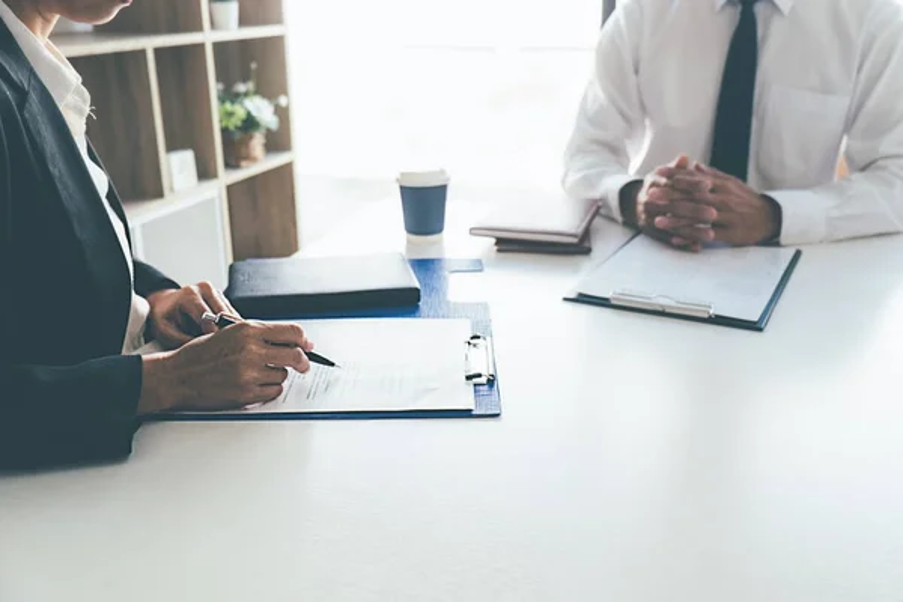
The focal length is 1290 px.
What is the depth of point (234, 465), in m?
1.020
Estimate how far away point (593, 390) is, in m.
1.123
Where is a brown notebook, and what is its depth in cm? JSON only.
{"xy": [541, 223], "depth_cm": 149.0}
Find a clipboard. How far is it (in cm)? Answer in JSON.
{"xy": [426, 307], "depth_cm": 129.6}
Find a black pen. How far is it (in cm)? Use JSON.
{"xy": [232, 321], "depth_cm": 117.5}
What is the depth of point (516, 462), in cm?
102.0
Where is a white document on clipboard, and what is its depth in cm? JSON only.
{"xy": [384, 367], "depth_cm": 115.5}
